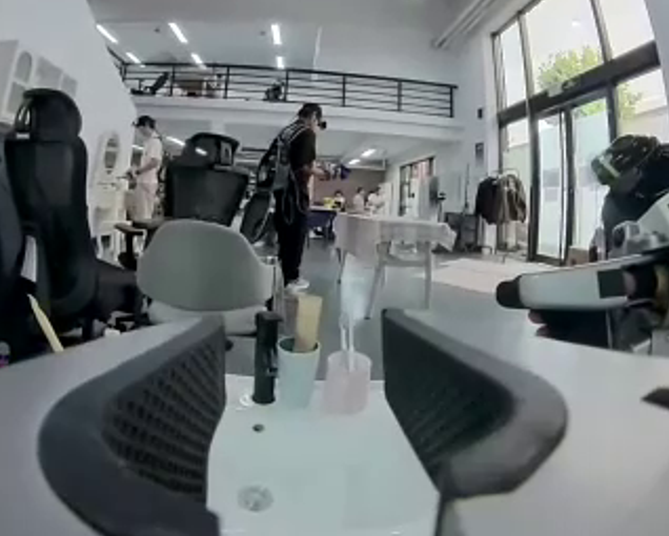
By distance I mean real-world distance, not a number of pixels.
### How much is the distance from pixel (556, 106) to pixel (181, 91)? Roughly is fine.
6.5 m

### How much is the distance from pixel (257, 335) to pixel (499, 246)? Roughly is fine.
5.4 m

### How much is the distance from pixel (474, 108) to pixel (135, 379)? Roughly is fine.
6.4 m

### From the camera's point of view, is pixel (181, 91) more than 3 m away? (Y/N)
Y

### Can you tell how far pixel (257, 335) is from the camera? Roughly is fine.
0.6 m

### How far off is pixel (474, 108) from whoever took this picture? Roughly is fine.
5.1 m

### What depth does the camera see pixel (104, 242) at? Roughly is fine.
3.2 m

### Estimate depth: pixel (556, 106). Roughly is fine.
3.7 m

